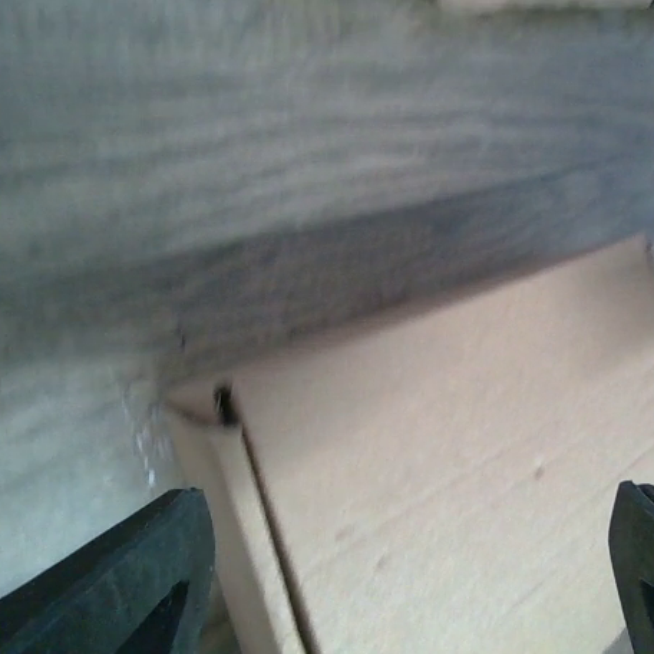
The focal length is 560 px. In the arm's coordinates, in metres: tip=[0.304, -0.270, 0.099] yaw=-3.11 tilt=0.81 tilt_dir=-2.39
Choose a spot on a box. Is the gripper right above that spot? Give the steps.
Box: at (410, 471)
Going straight down, the gripper lands at: (306, 480)
Error right in the picture ~ 0.030 m
Error up in the picture ~ -0.002 m
Picture right, in the arm's axes = (cos(yaw), sin(yaw)) = (cos(-3.11), sin(-3.11)) = (-1.000, -0.032)
Picture up, in the arm's axes = (-sin(yaw), cos(yaw)) = (0.032, -1.000)
Move = error right * picture right + error up * picture up = 0.030 * (-1.000, -0.032) + (-0.002) * (0.032, -1.000) = (-0.030, 0.001) m
Target = tip + move = (0.304, -0.270) + (-0.030, 0.001) = (0.274, -0.269) m
Distance to move = sqrt((-0.030)**2 + 0.001**2) = 0.030 m
Lined up (within 0.02 m)? 0.030 >= 0.02, so no
